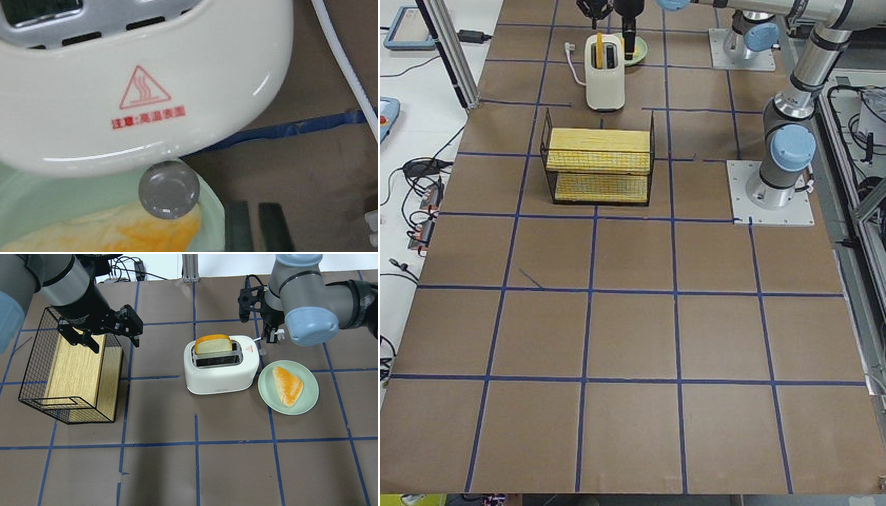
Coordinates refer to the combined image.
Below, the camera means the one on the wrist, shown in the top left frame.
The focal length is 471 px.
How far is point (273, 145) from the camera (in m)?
0.333
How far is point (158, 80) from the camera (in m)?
0.160
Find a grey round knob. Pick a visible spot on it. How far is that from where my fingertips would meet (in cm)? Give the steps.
Where the fingertips would meet: pixel (253, 235), depth ≈ 16.0 cm
Grey round knob: pixel (168, 189), depth ≈ 19.1 cm
Forward = object depth − fingertip depth = 19.1 − 16.0 = 3.1 cm
Right of the fingertips ≈ -3.2 cm
Down from the fingertips ≈ -0.7 cm
Distance = √(forward² + right² + down²) = √(3.1² + (-3.2)² + (-0.7)²) = 4.5 cm
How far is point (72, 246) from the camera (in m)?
0.290
